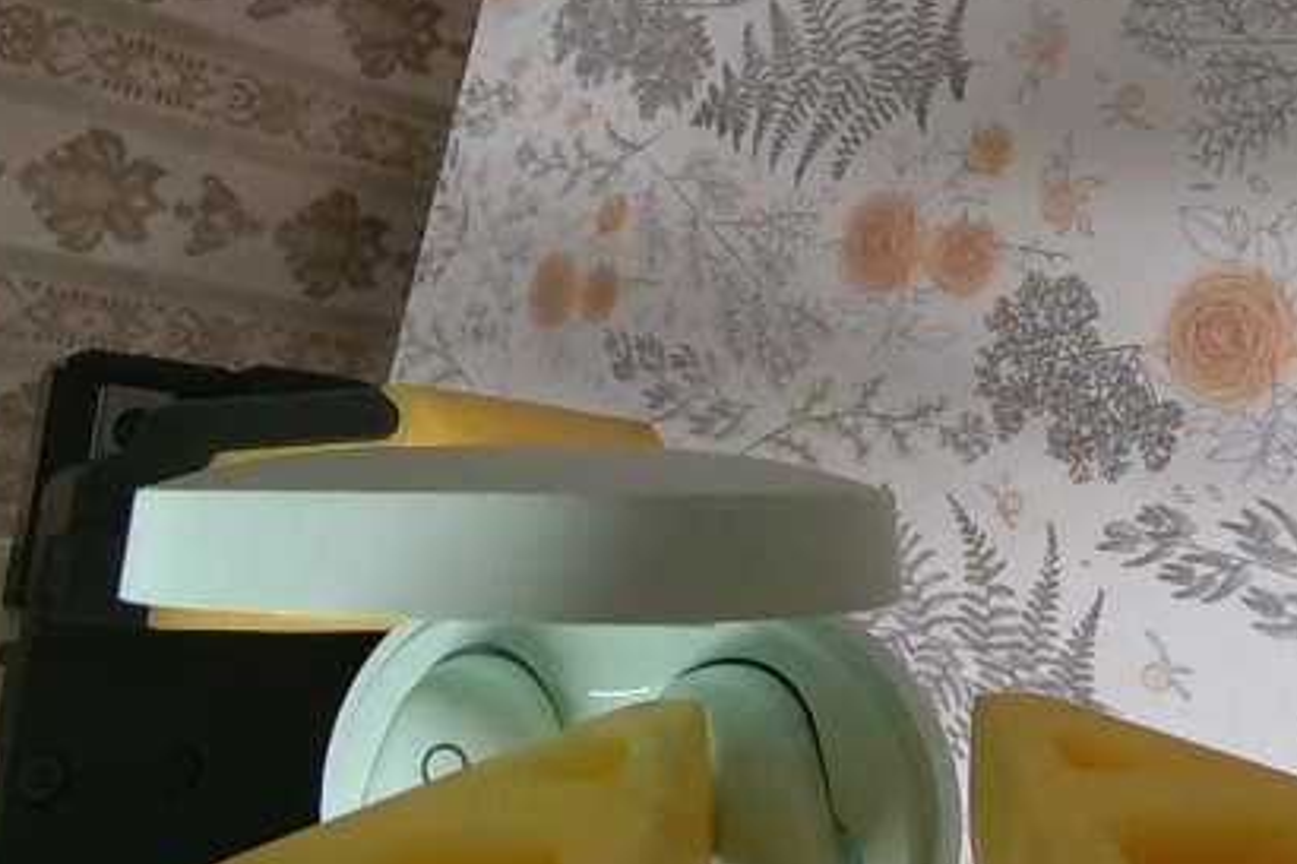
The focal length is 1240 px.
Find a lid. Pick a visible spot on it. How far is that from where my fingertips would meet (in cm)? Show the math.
Where the fingertips would meet: at (841, 751), depth ~ 9.3 cm
Lid: at (406, 533), depth ~ 7.5 cm
Forward = object depth - fingertip depth = 7.5 - 9.3 = -1.8 cm
Right of the fingertips ~ -2.7 cm
Down from the fingertips ~ -2.0 cm
Straight-line distance = sqrt(forward**2 + right**2 + down**2) = sqrt((-1.8)**2 + (-2.7)**2 + (-2.0)**2) = 3.8 cm
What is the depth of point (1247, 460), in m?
0.362
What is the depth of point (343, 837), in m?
0.070
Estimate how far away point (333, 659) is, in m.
0.171
